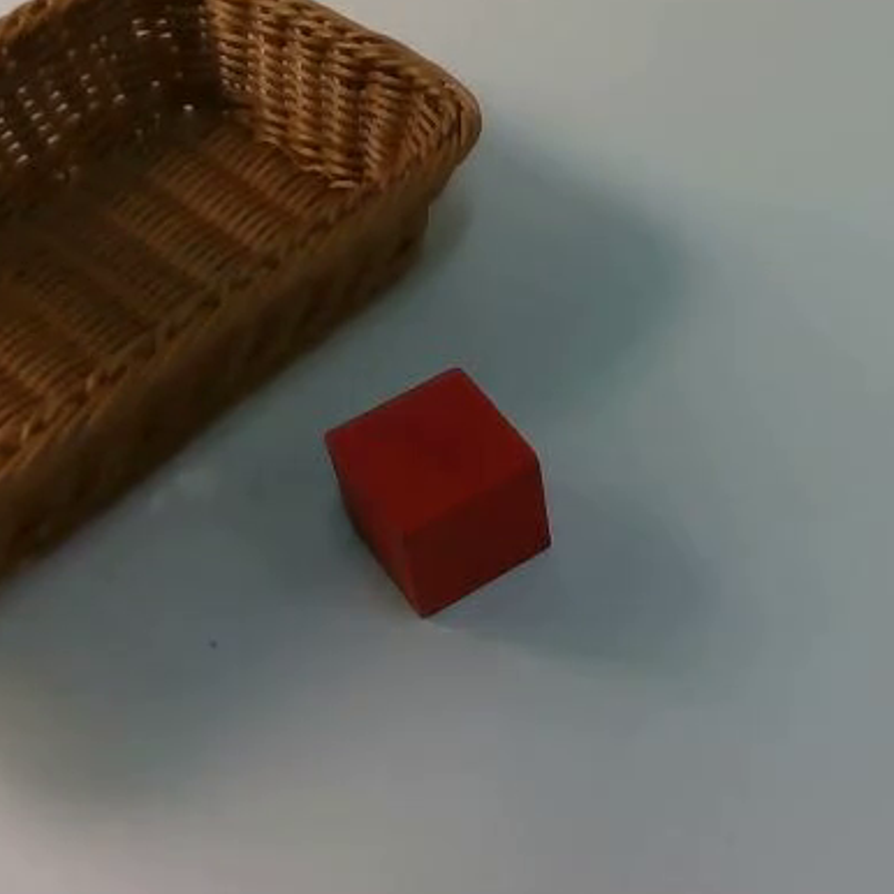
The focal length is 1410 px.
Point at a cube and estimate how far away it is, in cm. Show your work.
Location: (438, 492)
Endpoints: (396, 396), (492, 581)
Size in pixels = sqrt((492 - 396)^2 + (581 - 396)^2) = 208 px
Physical size ≈ 6.7 cm
Depth = focal length * physical size / size in pixels = 1410 * 6.7 / 208 = 45.4 cm
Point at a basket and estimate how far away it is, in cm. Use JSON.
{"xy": [438, 98], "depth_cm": 52.4}
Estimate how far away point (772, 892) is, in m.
0.39
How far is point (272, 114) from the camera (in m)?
0.59
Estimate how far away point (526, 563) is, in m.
0.46
